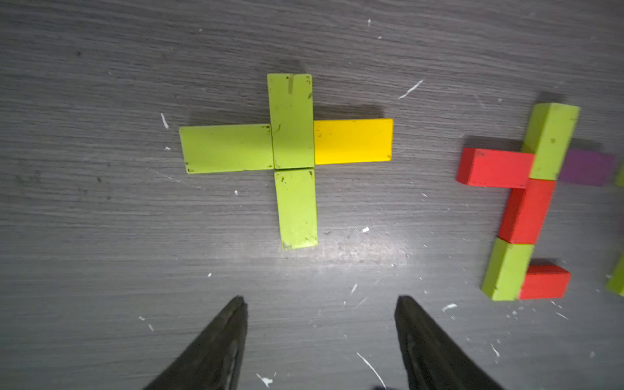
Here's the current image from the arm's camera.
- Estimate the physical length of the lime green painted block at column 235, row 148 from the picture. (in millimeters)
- 61 mm
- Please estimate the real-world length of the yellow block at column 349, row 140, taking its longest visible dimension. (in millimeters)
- 59 mm
